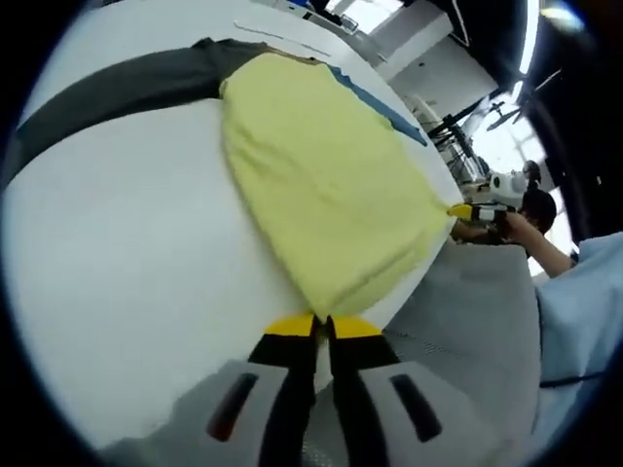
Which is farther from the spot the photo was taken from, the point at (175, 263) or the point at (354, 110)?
the point at (354, 110)

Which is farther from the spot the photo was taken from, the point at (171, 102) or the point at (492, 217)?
the point at (492, 217)

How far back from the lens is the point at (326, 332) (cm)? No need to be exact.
approximately 13 cm

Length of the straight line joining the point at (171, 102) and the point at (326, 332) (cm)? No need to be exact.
approximately 23 cm

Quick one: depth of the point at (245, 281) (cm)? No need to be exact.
approximately 12 cm

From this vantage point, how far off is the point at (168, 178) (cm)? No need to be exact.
approximately 11 cm

